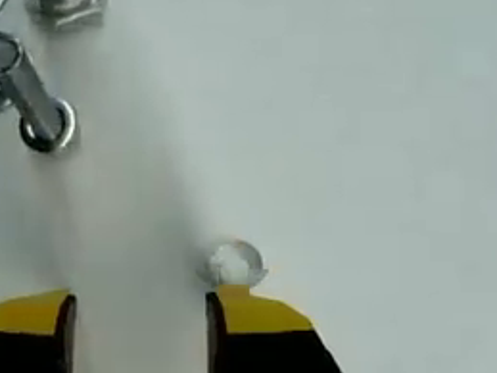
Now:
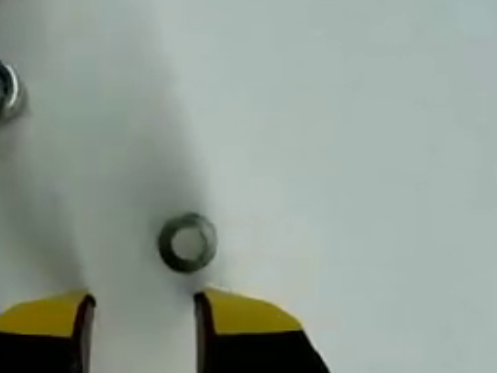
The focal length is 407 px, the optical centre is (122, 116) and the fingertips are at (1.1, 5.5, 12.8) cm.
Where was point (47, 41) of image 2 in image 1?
[99, 83]
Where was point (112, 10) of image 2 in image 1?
[157, 57]
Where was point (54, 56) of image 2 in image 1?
[106, 97]
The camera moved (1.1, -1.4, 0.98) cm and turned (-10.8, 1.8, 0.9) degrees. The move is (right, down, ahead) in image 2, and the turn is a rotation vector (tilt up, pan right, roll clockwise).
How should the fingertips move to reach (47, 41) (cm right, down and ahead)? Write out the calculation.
In image 1: (99, 83)
Lens distortion: small
With the camera's turn undone = (99, 83) rotated by (10.8, -1.8, -0.9) degrees = (84, 4)
Parallax in x = 84 − 47 = 37 px
Pixels from centre = 84 − 122 = -38 px
Depth = (focal length × move right − pixels from centre × move ahead) / parallax = (407 × 1.1 − (-38) × 0.98) / 37 = (447.7 − (-37.24)) / 37 = 484.94 / 37 = 13.1 cm
Right of the camera = (x − centre x) × depth / focal length = (47 − 122) × 13.1 / 407 = -2.4 cm
Down from the camera = (y − centre y) × depth / focal length = (41 − 116) × 13.1 / 407 = -2.4 cm
From the fingertips = (right, down, depth) − fingertips = (-2.4, -2.4, 13.1) − (1.1, 5.5, 12.8) = (-3.5, -7.9, 0.3) cm
If I closed now, would that point be between the fingertips? no
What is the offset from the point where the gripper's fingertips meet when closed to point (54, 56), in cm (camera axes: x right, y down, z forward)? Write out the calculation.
In image 1: (106, 97)
Lens distortion: small
With the camera's turn undone = (106, 97) rotated by (10.8, -1.8, -0.9) degrees = (92, 19)
Parallax in x = 92 − 54 = 38 px
Pixels from centre = 92 − 122 = -30 px
Depth = (focal length × move right − pixels from centre × move ahead) / parallax = (407 × 1.1 − (-30) × 0.98) / 38 = (447.7 − (-29.4)) / 38 = 477.1 / 38 = 12.6 cm
Right of the camera = (x − centre x) × depth / focal length = (54 − 122) × 12.6 / 407 = -2.1 cm
Down from the camera = (y − centre y) × depth / focal length = (56 − 116) × 12.6 / 407 = -1.9 cm
From the fingertips = (right, down, depth) − fingertips = (-2.1, -1.9, 12.6) − (1.1, 5.5, 12.8) = (-3.2, -7.4, -0.2) cm
If I closed now, would that point be between the fingertips? no
